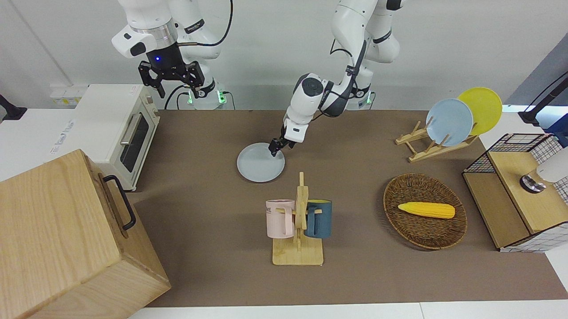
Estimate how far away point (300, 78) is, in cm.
90.4
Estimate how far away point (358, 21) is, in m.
0.81
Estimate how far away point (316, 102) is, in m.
0.83
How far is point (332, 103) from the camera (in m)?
0.90
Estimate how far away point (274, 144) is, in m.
0.99
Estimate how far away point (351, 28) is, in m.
0.82
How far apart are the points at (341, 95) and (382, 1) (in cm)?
32.1
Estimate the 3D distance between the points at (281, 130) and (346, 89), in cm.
26.5
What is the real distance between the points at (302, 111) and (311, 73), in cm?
15.0
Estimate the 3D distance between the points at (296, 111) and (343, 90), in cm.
17.5
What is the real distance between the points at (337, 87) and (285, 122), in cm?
20.8
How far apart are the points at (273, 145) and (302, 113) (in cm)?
19.2
